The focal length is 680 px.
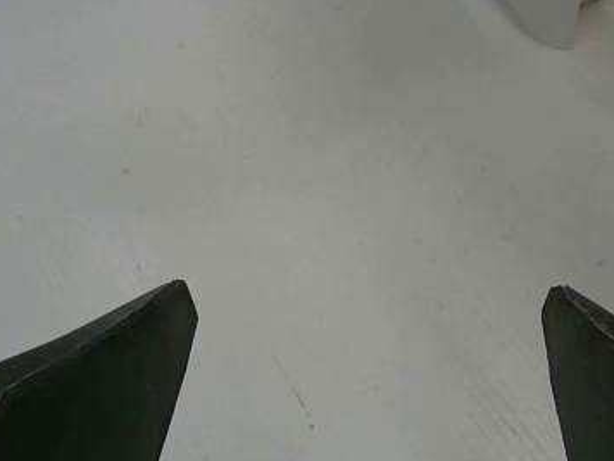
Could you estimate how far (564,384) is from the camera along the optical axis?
0.423ft

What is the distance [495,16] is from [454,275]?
16.1 cm

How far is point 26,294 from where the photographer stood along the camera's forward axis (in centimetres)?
38.5

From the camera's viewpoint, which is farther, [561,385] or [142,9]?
[142,9]

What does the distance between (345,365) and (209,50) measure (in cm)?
21.4

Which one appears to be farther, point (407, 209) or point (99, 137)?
point (99, 137)

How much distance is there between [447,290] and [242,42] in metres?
0.20

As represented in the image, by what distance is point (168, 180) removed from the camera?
392 millimetres

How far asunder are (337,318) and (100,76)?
222 mm

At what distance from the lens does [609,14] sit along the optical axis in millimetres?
364

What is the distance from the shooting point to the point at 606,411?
0.340 ft

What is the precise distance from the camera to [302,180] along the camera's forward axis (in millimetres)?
371

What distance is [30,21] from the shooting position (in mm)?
471

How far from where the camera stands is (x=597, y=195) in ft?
1.07

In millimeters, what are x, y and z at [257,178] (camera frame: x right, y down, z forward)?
(-26, -28, 378)

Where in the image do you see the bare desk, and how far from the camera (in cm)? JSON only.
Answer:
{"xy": [276, 114], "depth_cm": 39.2}

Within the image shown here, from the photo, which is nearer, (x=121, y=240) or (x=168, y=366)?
(x=168, y=366)

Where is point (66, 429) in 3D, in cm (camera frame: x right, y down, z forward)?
(-3.3, 2.7, 9.8)
